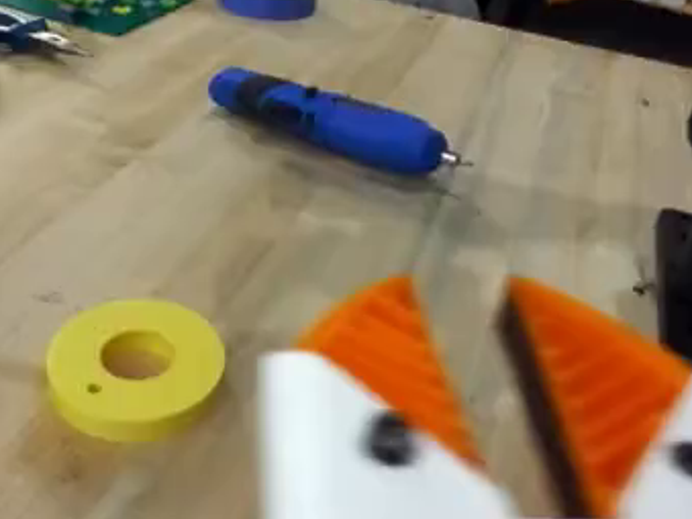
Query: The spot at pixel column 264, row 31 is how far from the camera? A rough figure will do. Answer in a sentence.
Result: The scene depth at the spot at pixel column 264, row 31 is 82 cm.
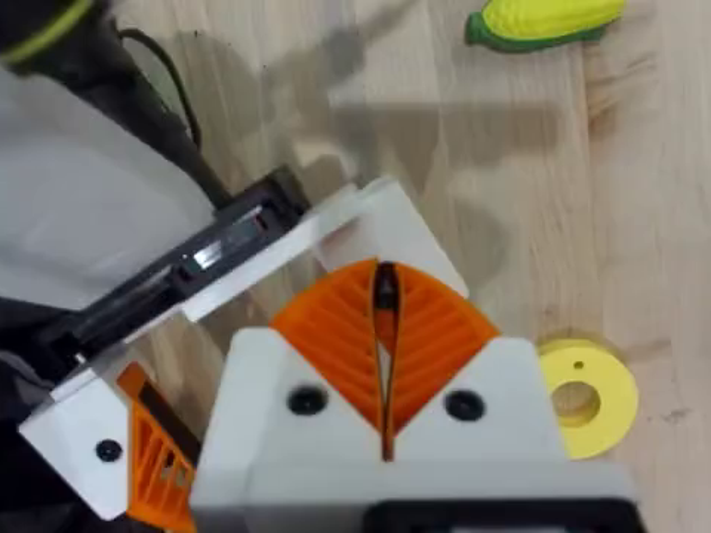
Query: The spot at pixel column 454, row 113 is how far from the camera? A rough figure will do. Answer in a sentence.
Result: The scene depth at the spot at pixel column 454, row 113 is 35 cm.
